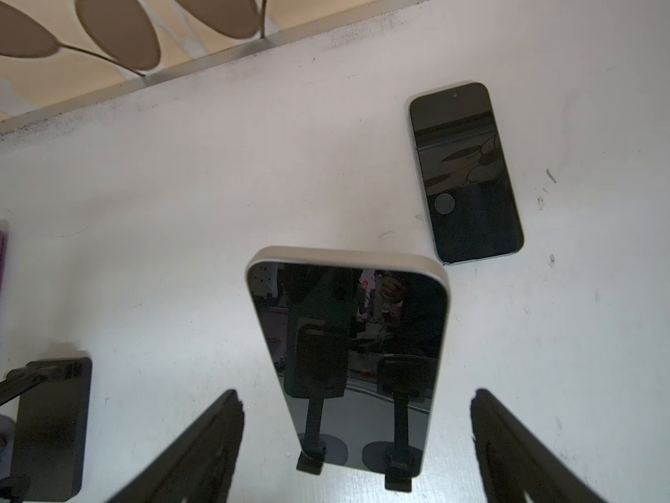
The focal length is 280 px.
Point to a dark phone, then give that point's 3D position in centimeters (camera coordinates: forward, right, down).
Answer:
(467, 171), at (24.2, 11.8, -6.6)

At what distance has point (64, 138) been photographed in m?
0.359

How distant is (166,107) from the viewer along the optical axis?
1.096 feet

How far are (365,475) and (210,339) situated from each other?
175 mm

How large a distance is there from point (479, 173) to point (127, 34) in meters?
0.376

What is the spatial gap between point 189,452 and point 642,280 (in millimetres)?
309

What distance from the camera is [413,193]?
0.839 feet

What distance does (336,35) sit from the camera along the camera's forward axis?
301 millimetres

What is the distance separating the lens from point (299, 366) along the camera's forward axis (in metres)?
0.124

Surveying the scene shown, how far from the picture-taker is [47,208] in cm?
34.5

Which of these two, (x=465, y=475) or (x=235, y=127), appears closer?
(x=465, y=475)

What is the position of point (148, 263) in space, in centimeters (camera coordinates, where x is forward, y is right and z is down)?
(30.5, -19.0, 1.1)

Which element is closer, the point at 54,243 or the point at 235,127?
the point at 235,127

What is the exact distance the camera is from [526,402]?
0.694 feet

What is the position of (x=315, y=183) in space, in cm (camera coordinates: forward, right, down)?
(27.8, -1.8, -6.3)

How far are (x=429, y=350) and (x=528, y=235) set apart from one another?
0.612 feet

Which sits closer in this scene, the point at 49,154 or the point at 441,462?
the point at 441,462

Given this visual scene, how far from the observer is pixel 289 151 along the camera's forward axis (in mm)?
290
